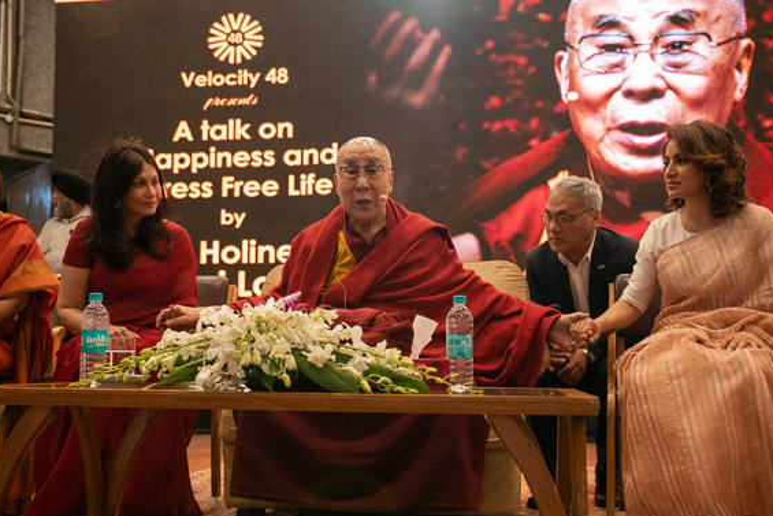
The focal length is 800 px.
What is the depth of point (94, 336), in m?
2.38
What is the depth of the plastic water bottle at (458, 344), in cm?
223.8
